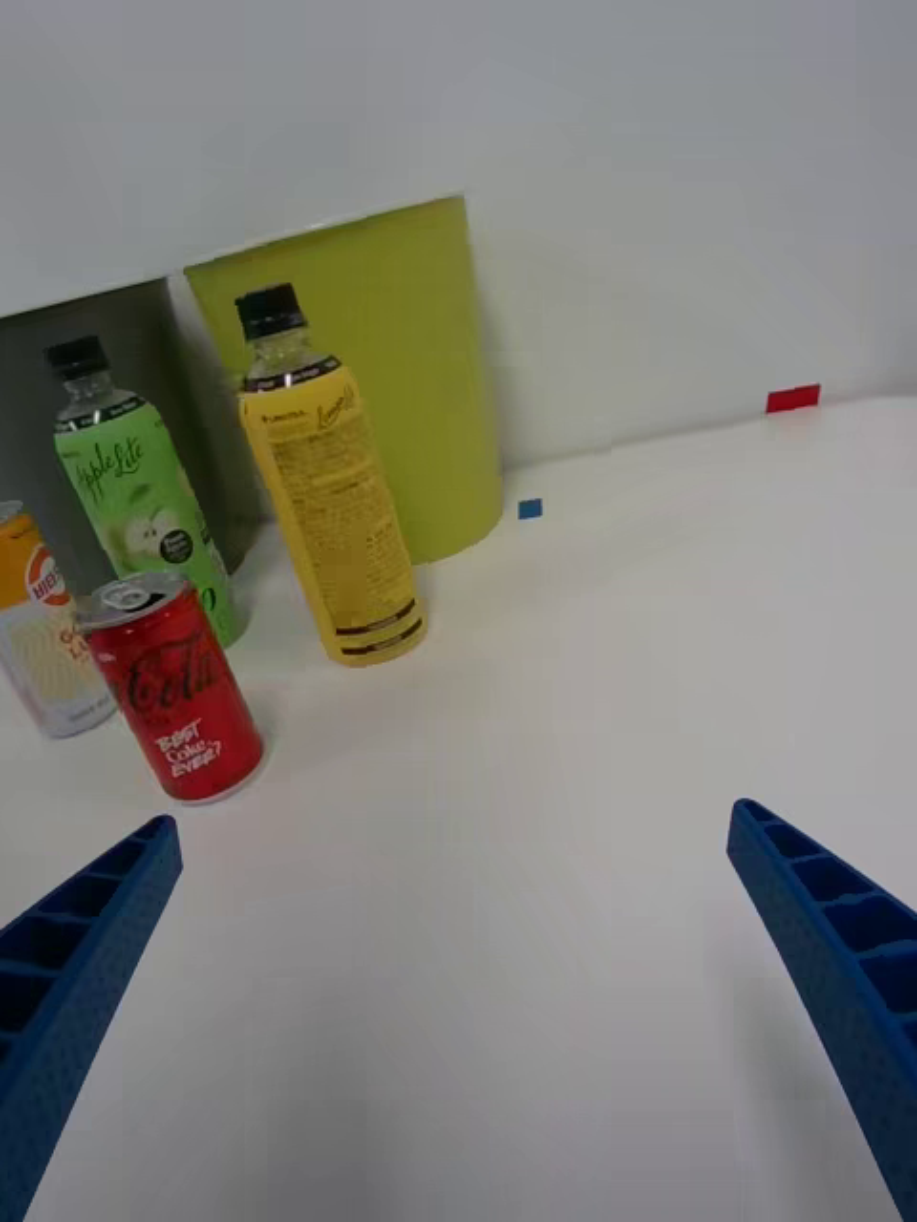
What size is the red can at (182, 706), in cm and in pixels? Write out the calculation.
True size: about 11.0 cm
Edges: (124, 581), (223, 792)
Apparent size = sqrt((223 - 124)^2 + (792 - 581)^2) = 233 px
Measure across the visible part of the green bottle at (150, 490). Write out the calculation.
True size: about 6.4 cm
Edges: (90, 520), (186, 473)
Apparent size = sqrt((186 - 90)^2 + (520 - 473)^2) = 107 px
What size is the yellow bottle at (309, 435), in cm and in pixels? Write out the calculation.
True size: about 20.6 cm
Edges: (263, 288), (380, 662)
Apparent size = sqrt((380 - 263)^2 + (662 - 288)^2) = 392 px
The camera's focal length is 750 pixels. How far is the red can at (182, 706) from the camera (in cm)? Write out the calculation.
Distance = focal length * true size / apparent size = 750 * 11.0 / 233 = 35.4 cm
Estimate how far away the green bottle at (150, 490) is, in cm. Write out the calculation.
Distance = focal length * true size / apparent size = 750 * 6.4 / 107 = 44.9 cm
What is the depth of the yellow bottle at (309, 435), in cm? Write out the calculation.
Distance = focal length * true size / apparent size = 750 * 20.6 / 392 = 39.4 cm
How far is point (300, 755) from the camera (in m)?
0.378
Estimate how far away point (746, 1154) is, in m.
0.187
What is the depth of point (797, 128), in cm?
56.0
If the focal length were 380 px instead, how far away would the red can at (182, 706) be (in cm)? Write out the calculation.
Distance = focal length * true size / apparent size = 380 * 11.0 / 233 = 17.9 cm
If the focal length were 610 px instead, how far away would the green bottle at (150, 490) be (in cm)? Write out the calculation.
Distance = focal length * true size / apparent size = 610 * 6.4 / 107 = 36.5 cm
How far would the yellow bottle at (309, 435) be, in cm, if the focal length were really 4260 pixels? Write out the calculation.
Distance = focal length * true size / apparent size = 4260 * 20.6 / 392 = 223.9 cm
